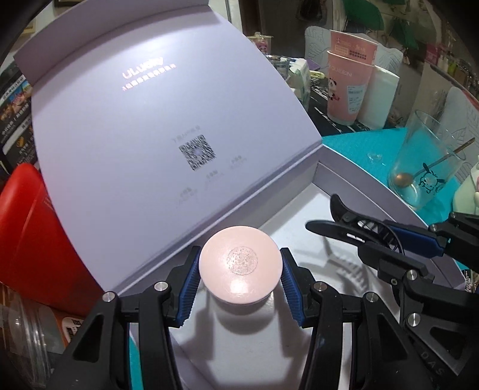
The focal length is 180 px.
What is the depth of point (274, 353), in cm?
10.8
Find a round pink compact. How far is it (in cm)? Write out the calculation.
Position in the image: (240, 260)
Edges: (198, 265), (282, 265)
Apparent size = 282 − 198 = 84 px
Real size ≈ 4.8 cm
Depth = focal length × real size / apparent size = 180 × 4.8 / 84 = 10.3 cm
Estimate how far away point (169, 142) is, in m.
0.109
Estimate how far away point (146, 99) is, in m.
0.103
